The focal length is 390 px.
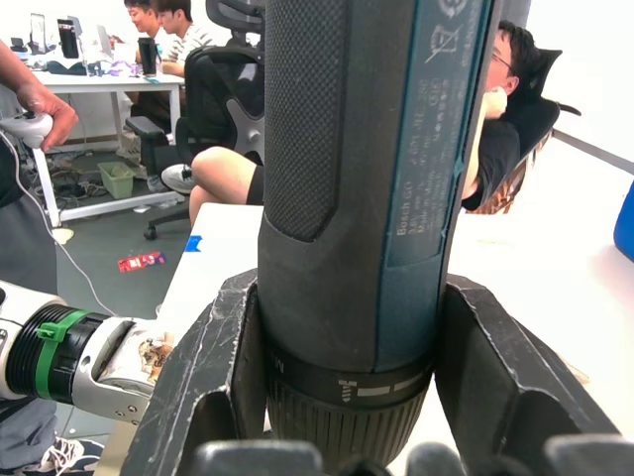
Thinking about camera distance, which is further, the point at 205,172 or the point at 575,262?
the point at 205,172

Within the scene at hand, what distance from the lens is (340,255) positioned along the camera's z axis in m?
0.061

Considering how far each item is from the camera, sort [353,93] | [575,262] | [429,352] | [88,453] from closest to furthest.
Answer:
[353,93], [429,352], [575,262], [88,453]

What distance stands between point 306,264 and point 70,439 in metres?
1.260

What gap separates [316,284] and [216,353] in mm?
19

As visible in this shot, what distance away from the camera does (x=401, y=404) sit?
2.94 inches

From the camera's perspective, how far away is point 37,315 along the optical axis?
0.230 meters

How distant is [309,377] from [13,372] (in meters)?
0.235

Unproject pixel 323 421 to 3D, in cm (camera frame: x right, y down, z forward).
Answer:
(0.1, 3.7, 7.5)

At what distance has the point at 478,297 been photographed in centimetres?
7.2

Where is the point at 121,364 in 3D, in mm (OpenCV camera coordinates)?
(-115, 76, 223)

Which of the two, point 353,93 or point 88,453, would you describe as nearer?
point 353,93

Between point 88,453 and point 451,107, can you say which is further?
point 88,453

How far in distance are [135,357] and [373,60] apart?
0.761 ft

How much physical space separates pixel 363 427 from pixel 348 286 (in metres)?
0.032

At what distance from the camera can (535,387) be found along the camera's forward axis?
0.056 m

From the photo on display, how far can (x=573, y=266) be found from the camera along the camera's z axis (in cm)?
55.5

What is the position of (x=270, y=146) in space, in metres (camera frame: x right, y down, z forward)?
(-0.008, -0.015, 0.065)

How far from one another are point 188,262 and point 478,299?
43.6 centimetres

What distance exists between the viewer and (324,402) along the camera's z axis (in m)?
0.073

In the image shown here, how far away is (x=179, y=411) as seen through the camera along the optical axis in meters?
0.055

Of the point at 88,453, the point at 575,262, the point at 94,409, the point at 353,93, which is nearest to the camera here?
the point at 353,93

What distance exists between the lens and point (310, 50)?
0.183 feet
